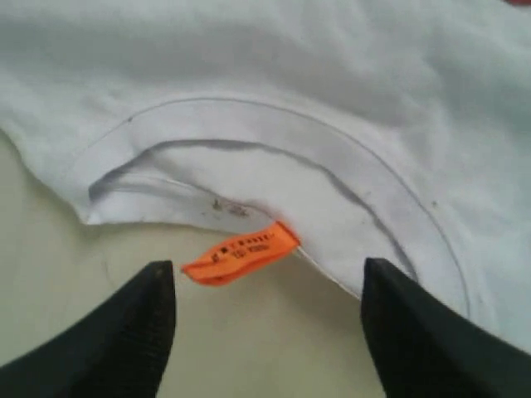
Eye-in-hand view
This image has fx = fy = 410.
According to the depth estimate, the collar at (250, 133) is nineteen centimetres from the camera.
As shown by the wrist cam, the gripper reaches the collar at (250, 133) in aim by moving up.
